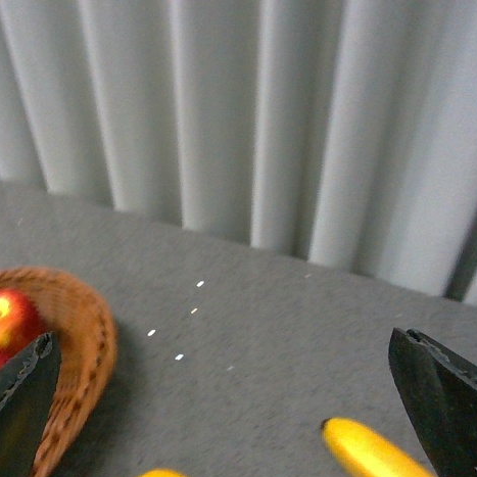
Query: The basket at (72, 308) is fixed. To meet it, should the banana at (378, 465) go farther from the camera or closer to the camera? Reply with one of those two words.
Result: farther
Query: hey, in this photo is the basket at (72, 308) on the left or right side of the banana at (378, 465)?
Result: left
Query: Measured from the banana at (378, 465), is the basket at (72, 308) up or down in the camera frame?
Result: up
